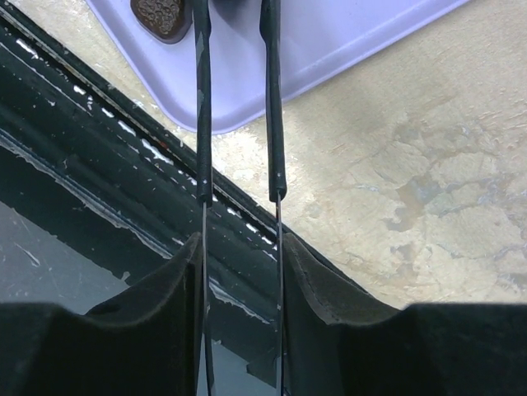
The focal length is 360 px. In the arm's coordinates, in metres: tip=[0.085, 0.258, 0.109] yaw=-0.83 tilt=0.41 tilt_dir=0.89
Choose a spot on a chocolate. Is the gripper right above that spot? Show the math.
Chocolate: pixel (162, 22)
Where the gripper would land: (255, 153)
Gap right in the image ≈ -0.049 m
Gap up in the image ≈ 0.080 m
Image right, in the arm's axes = (cos(yaw), sin(yaw)) = (cos(-0.83), sin(-0.83)) = (0.675, -0.738)
Image up, in the arm's axes = (-sin(yaw), cos(yaw)) = (0.738, 0.675)
Move = gap right * image right + gap up * image up = -0.049 * (0.675, -0.738) + 0.080 * (0.738, 0.675) = (0.026, 0.090) m
Goal = tip + move = (0.085, 0.258) + (0.026, 0.090) = (0.111, 0.348) m
Length of the move = sqrt(0.026^2 + 0.090^2) = 0.094 m
Lined up (within 0.02 m)? 0.094 >= 0.02, so no
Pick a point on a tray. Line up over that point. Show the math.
Tray: pixel (334, 33)
Where the gripper would land: (255, 153)
Gap right in the image ≈ 0.043 m
Gap up in the image ≈ 0.074 m
Image right, in the arm's axes = (cos(yaw), sin(yaw)) = (cos(-0.83), sin(-0.83)) = (0.675, -0.738)
Image up, in the arm's axes = (-sin(yaw), cos(yaw)) = (0.738, 0.675)
Move = gap right * image right + gap up * image up = 0.043 * (0.675, -0.738) + 0.074 * (0.738, 0.675) = (0.084, 0.018) m
Goal = tip + move = (0.085, 0.258) + (0.084, 0.018) = (0.169, 0.276) m
Length of the move = sqrt(0.084^2 + 0.018^2) = 0.086 m
Already lined up (within 0.02 m)? 0.086 >= 0.02, so no
